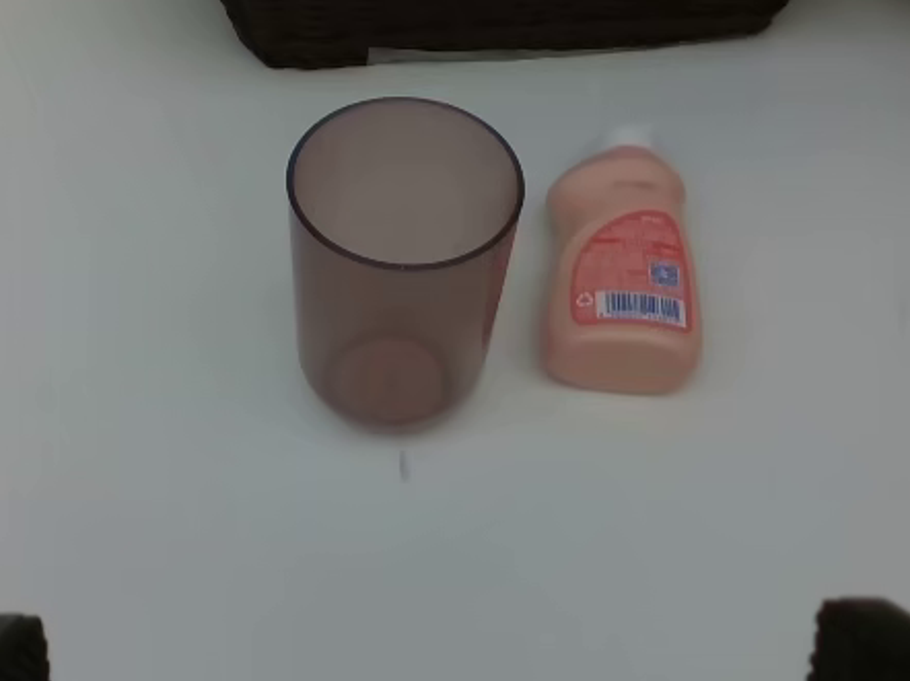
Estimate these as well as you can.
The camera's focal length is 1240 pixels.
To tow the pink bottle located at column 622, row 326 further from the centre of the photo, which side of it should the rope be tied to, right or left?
Right
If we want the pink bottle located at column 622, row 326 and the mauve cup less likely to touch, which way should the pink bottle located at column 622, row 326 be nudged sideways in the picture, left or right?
Right
